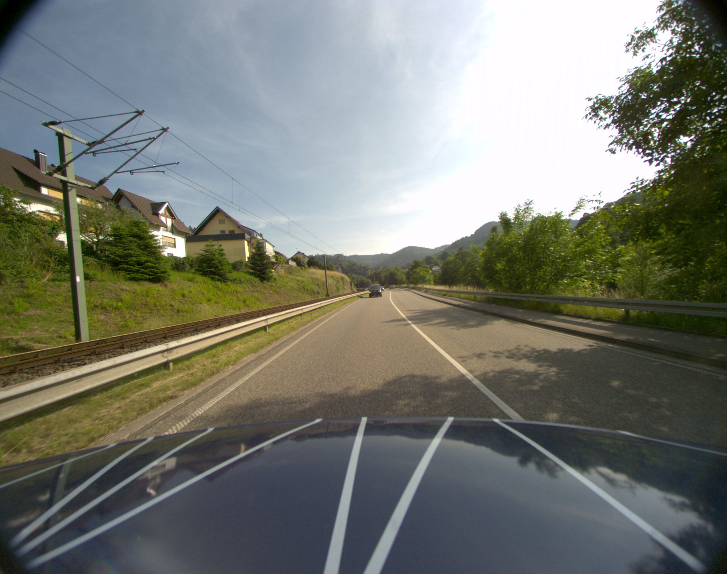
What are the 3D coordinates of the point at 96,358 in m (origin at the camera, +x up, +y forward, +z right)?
(-1.63, 6.05, -6.36)

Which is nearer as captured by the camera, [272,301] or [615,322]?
[615,322]

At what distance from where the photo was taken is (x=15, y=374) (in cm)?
478

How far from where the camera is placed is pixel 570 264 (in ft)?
43.3

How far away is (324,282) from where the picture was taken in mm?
48976

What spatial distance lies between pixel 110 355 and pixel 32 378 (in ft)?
4.76

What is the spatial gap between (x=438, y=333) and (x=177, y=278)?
22.1 meters

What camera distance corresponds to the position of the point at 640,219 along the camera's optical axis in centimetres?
761

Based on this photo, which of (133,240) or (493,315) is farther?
(133,240)

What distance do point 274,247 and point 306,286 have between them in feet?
89.0

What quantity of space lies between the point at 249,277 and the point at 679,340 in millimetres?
33650

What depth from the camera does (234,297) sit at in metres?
23.0

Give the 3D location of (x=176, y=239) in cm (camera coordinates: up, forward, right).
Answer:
(752, 3805, -2805)

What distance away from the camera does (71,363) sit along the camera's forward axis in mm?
5616

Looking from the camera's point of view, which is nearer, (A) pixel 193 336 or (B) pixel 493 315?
(A) pixel 193 336

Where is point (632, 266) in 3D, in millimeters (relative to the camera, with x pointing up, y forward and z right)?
(2281, 25574, 26806)

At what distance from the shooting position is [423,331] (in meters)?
9.29

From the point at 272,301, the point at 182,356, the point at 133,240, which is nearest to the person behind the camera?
the point at 182,356

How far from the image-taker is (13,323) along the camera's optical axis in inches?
372

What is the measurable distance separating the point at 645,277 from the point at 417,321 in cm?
2905

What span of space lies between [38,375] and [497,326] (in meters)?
12.7

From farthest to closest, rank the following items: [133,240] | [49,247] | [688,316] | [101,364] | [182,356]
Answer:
1. [133,240]
2. [49,247]
3. [688,316]
4. [101,364]
5. [182,356]

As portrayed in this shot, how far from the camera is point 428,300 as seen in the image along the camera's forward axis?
26.3 metres
